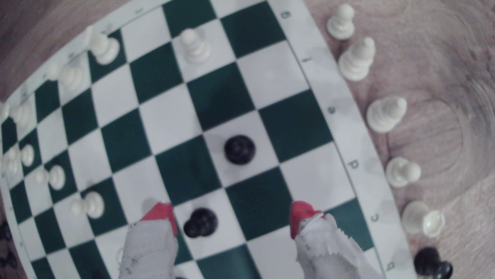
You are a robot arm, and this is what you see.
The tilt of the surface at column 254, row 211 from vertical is 90 deg.
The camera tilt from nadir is 11 deg.
